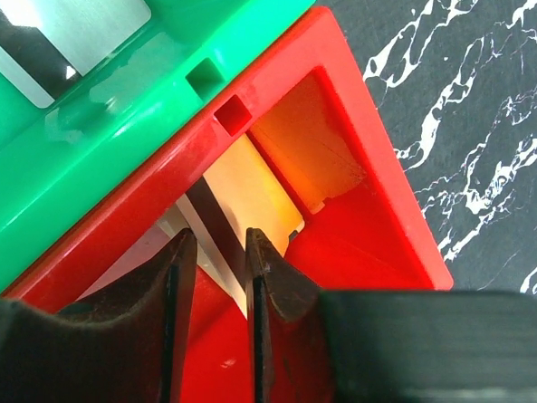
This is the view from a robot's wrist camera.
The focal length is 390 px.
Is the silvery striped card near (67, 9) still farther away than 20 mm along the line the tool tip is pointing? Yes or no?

yes

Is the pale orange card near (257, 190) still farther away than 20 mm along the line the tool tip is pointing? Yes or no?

yes

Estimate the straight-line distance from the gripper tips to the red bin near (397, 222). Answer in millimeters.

64 mm

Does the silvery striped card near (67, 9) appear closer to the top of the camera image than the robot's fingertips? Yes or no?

yes

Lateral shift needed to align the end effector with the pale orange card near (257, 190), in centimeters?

right 1.7 cm

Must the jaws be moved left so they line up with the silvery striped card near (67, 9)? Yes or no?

yes

